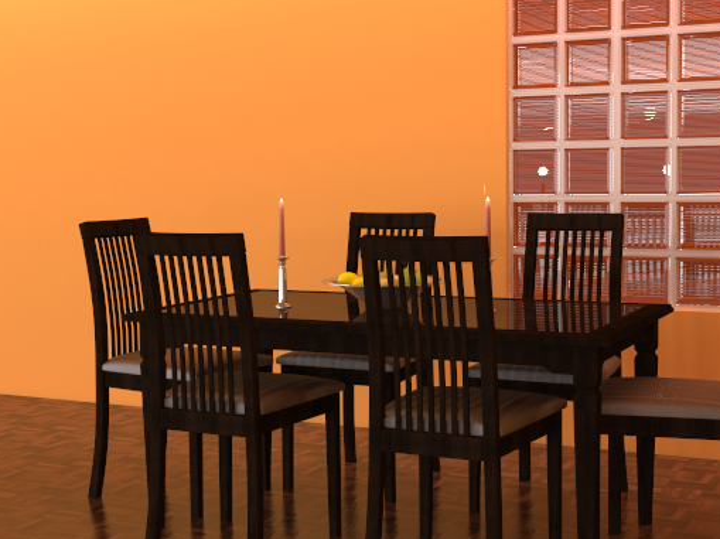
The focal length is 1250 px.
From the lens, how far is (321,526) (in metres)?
3.31

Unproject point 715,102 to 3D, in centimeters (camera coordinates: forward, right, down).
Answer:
(398, 110, -52)

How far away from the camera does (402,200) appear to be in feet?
14.5

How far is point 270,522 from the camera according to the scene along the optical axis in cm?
335

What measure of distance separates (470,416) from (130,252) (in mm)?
1429

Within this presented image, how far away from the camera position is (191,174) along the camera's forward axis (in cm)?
479

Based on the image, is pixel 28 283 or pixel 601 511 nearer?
pixel 601 511

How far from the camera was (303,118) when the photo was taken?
4.57 metres

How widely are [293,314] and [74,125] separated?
2207mm

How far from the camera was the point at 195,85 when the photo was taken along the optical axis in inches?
187

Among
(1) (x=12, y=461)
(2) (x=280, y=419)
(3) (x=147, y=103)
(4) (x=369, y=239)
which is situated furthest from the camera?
(3) (x=147, y=103)

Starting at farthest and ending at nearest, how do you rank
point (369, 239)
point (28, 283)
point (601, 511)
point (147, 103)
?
1. point (28, 283)
2. point (147, 103)
3. point (601, 511)
4. point (369, 239)

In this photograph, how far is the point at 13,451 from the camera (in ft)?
13.7

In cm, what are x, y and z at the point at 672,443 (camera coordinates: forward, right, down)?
(410, 100, 56)

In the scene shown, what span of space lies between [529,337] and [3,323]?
311 cm

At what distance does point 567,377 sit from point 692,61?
1277 millimetres

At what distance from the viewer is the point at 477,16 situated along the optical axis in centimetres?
426

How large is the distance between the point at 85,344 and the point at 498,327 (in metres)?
2.63

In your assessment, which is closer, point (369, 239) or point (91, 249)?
point (369, 239)

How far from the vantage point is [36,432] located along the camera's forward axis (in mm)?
4506

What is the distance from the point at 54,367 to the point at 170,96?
125 centimetres

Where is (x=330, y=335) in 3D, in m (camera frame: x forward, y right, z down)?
(3.02, -0.07, 0.16)
